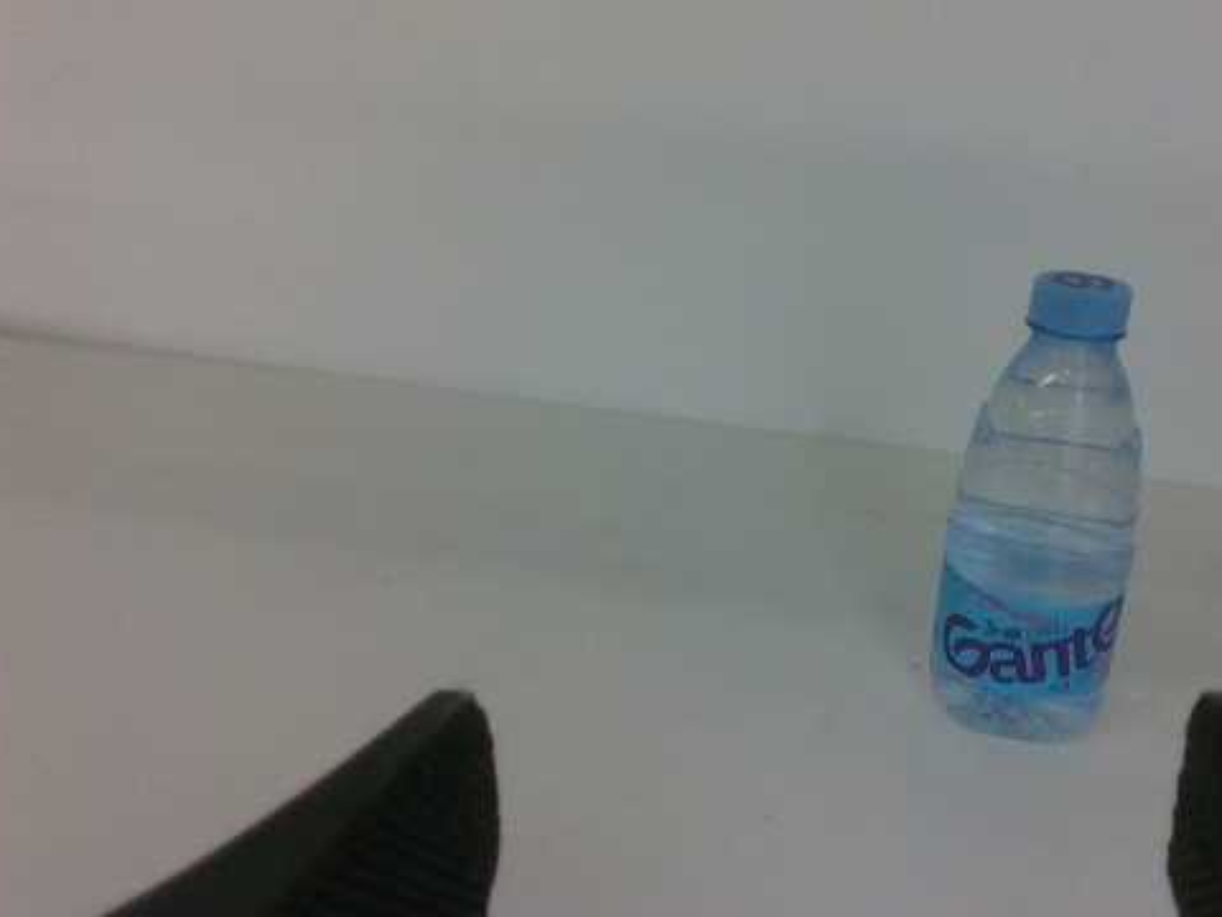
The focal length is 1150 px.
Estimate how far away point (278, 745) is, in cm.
39.2
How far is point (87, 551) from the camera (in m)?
0.497
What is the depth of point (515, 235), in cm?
65.8
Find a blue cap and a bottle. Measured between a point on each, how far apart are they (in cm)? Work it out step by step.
Blue cap: at (1080, 301), depth ≈ 35.1 cm
Bottle: at (1047, 497), depth ≈ 37.6 cm
Gap across the image ≈ 6.1 cm
Depth gap = 37.6 - 35.1 = 2.5 cm
Straight-line distance = √(gap across the image² + depth gap²) = √(6.1² + 2.5²) = 6.6 cm
